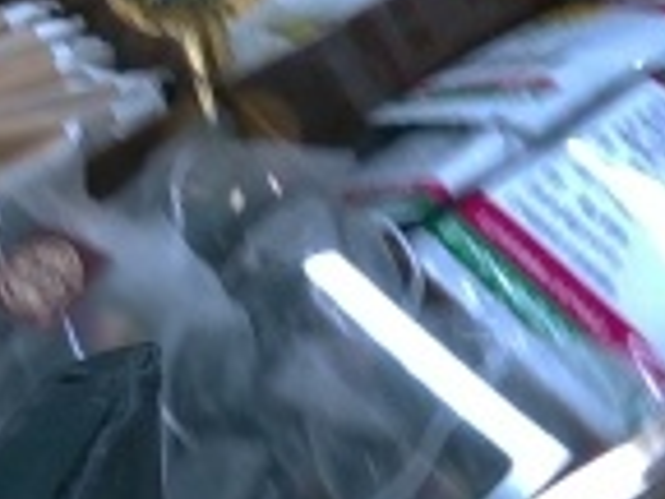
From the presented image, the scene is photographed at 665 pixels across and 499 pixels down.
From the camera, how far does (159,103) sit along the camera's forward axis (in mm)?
214

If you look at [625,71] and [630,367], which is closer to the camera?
[630,367]

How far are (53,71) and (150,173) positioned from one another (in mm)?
56

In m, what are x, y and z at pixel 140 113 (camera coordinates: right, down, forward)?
(-0.040, -0.028, 0.212)

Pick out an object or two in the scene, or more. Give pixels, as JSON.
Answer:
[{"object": "clear pouches", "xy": [191, 293]}]

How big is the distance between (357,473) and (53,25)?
0.514 feet

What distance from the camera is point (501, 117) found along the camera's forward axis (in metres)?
0.209

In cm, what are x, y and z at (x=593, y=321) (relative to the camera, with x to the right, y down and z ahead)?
(4.6, 1.3, 17.5)

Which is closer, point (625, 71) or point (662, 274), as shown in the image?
point (662, 274)

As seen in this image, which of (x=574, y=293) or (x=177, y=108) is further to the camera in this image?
(x=177, y=108)

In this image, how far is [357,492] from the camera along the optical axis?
0.156 meters

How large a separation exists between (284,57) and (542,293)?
0.083 metres

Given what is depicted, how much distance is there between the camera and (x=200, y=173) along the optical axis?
19.3 centimetres

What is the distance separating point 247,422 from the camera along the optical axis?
16.3 centimetres

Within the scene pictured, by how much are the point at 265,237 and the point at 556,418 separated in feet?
0.202

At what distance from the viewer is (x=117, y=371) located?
0.313 feet

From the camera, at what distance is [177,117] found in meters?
0.210

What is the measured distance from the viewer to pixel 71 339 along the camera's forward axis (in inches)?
6.62
